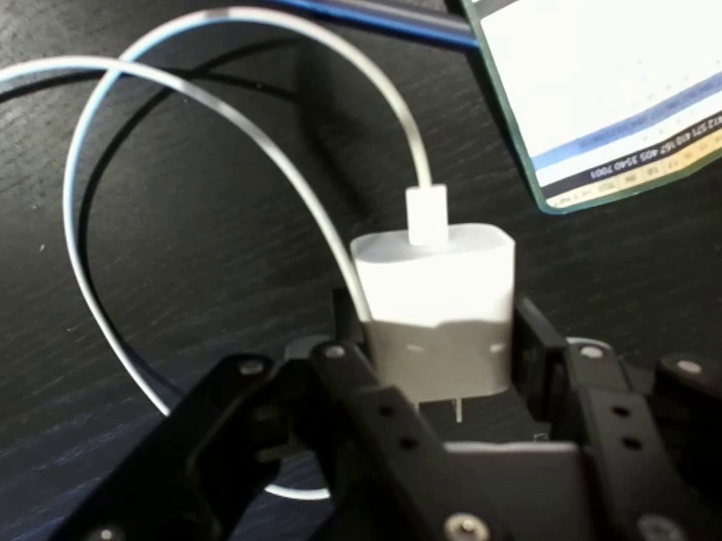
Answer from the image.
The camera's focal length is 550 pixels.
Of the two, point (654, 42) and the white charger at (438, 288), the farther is point (654, 42).
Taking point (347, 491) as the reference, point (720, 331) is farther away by 14.4 cm.
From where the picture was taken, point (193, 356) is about 22.5 cm away.
